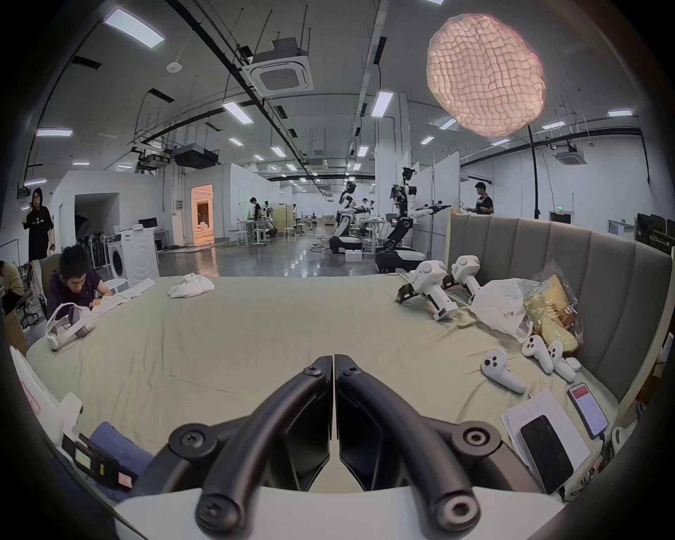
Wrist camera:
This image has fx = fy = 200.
[request] How far from the camera would you say point 482,320 is? A rough figure will do. Reply in plain English.
[reply] I'd estimate 0.5 metres.
[request] For this image, is the camera closer to point 400,132 or not, when compared with point 339,188?
[reply] yes
[request] Point 237,109 is how far from the camera? A rough figure will do. Reply in plain English.
[reply] 3.1 metres or so.
[request] Given 4.1 metres, is point 264,235 nearer the camera than that?
[reply] no
[request] Work out how far point 324,200 is from the camera's viewpoint. A rough figure will do. Reply in plain English.
[reply] Its depth is about 6.9 metres.
[request] Please tell me the depth of point 473,145 as seen from the camera. A rough figure will do. Reply in plain English.
[reply] About 5.7 metres.
